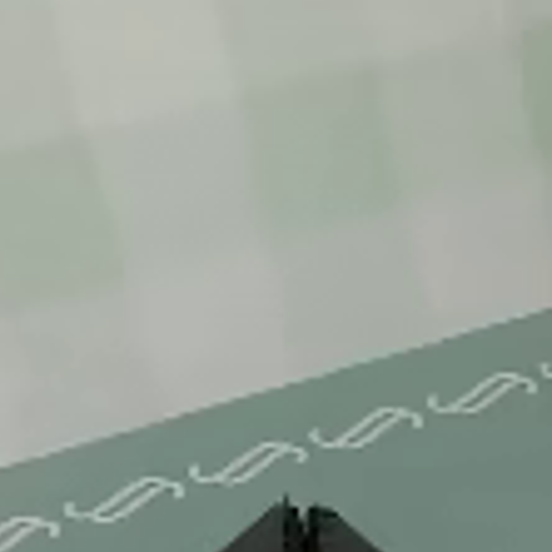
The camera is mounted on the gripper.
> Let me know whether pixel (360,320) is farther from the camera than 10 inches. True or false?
True
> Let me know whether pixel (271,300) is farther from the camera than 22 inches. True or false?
False
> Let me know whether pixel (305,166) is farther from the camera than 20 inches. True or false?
False
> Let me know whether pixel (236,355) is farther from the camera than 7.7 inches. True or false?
True
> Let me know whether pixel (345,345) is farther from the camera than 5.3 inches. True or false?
True
